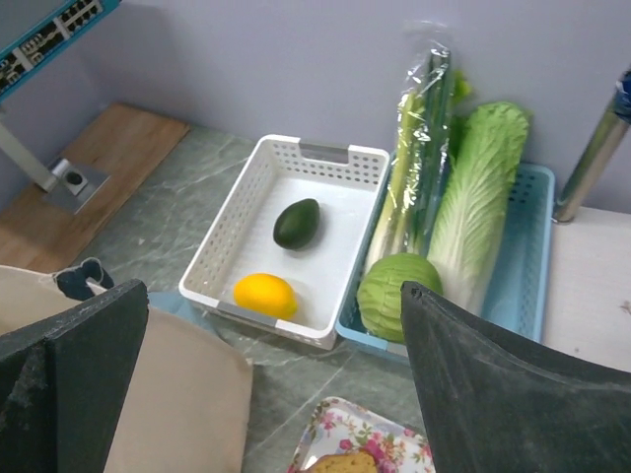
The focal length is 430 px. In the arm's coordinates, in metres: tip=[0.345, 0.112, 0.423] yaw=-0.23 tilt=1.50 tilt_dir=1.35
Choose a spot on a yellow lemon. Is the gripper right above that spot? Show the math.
Yellow lemon: at (264, 294)
Where the gripper would land: (352, 463)
Error right in the picture ≈ -0.091 m
Error up in the picture ≈ 0.187 m
Picture right, in the arm's axes = (cos(yaw), sin(yaw)) = (cos(-0.23), sin(-0.23)) = (0.974, -0.228)
Picture up, in the arm's axes = (-sin(yaw), cos(yaw)) = (0.228, 0.974)
Move = error right × picture right + error up × picture up = -0.091 × (0.974, -0.228) + 0.187 × (0.228, 0.974) = (-0.046, 0.203) m
Target = tip + move = (0.345, 0.112) + (-0.046, 0.203) = (0.299, 0.315) m
Distance to move = √((-0.046)² + 0.203²) = 0.208 m
Lined up (within 0.02 m)? 0.208 ≥ 0.02, so no
